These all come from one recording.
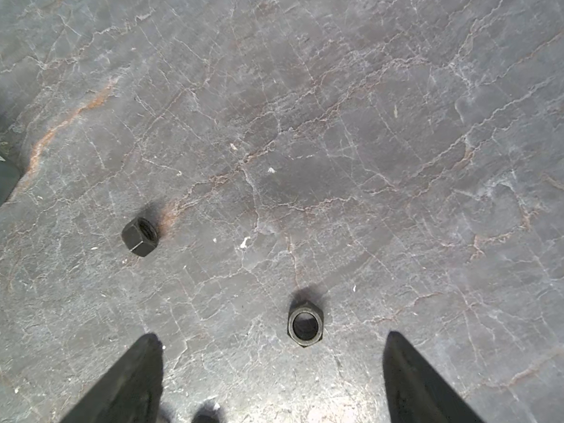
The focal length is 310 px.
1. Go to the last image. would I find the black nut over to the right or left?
left
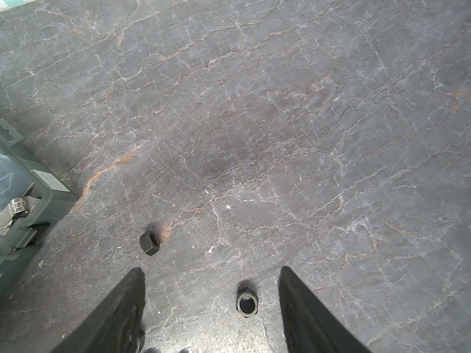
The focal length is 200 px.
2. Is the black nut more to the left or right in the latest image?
left
